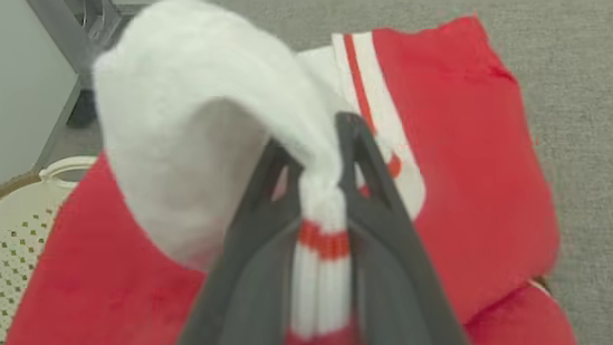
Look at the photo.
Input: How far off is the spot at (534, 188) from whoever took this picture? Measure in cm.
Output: Roughly 18.1 cm.
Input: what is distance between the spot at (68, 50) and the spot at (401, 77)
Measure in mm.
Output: Roughly 619 mm in a straight line.
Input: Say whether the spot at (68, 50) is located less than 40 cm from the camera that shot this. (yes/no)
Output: no
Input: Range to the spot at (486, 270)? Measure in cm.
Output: Somewhere near 16.4 cm.
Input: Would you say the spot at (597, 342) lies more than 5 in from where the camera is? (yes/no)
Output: yes
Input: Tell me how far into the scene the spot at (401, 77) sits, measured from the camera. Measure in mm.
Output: Depth: 188 mm.
